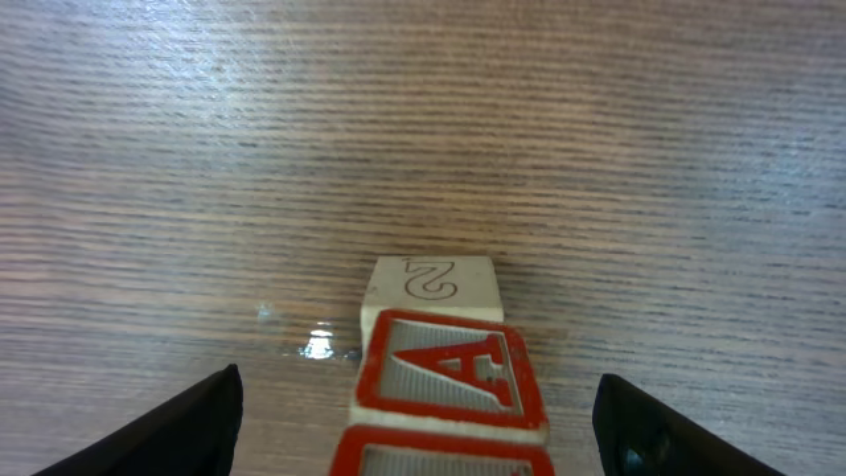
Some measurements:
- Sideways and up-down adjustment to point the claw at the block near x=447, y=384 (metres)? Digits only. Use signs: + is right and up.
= [+0.005, +0.020]
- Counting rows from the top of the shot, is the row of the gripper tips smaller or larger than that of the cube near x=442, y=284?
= larger
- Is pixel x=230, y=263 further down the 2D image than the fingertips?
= no
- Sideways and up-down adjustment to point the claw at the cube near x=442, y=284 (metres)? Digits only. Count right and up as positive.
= [+0.005, +0.019]
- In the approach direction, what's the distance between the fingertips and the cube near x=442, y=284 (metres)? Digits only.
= 0.015
